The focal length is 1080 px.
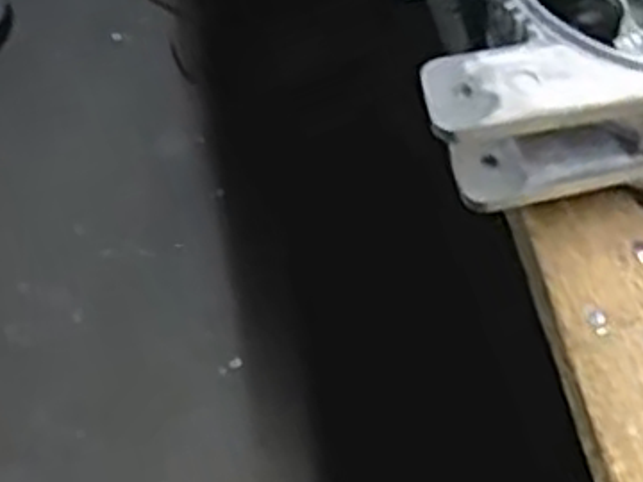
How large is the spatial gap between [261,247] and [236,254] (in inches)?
1.33

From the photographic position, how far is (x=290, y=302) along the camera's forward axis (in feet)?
4.549

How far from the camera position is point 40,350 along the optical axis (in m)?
1.439

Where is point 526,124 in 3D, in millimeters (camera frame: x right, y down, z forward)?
(80, -46, 416)

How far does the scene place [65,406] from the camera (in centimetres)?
136.7

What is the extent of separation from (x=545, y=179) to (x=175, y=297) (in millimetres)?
1023

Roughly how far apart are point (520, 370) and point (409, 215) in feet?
0.938

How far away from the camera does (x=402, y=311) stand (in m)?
1.306

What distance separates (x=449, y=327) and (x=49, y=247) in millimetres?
616

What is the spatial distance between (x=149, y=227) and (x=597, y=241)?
1.100m

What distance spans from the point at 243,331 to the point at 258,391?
0.089m

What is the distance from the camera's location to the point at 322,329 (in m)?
1.348

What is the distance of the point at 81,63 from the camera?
1.748 m

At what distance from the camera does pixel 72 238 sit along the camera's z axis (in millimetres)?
1564

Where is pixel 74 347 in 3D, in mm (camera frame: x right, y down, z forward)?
(-307, 132, 1429)

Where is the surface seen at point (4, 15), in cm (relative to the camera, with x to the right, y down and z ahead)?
(-50.6, -36.6, 180.6)

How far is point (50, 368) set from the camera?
1.413 metres

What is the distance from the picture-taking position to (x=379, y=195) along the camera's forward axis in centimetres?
141.3
